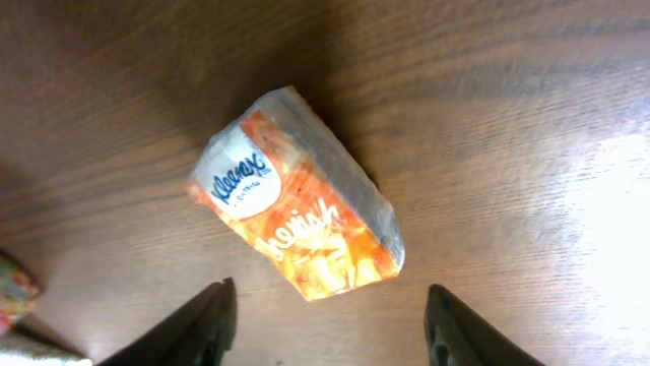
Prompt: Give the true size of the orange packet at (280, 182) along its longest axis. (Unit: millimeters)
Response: 73 mm

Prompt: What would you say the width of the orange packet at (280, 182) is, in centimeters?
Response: 4.9 cm

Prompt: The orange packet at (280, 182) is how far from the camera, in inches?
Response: 4.1 in

